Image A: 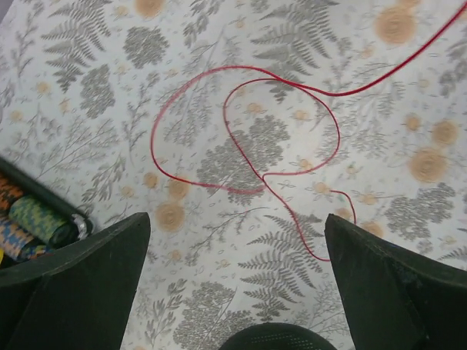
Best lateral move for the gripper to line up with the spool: left.
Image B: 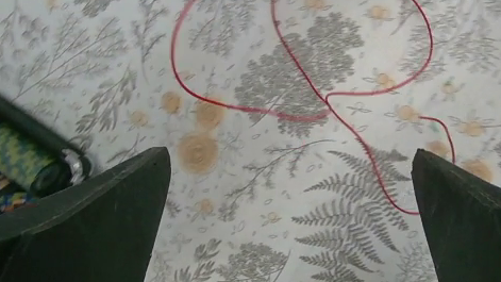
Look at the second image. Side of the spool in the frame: left.
